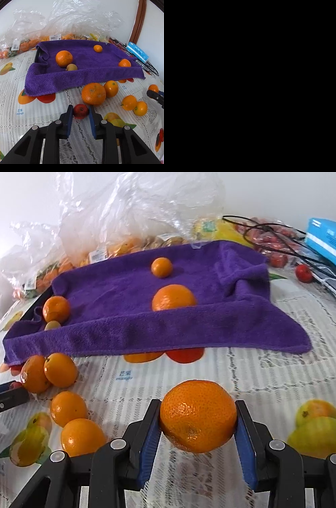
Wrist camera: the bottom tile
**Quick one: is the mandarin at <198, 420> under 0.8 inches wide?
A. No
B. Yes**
A. No

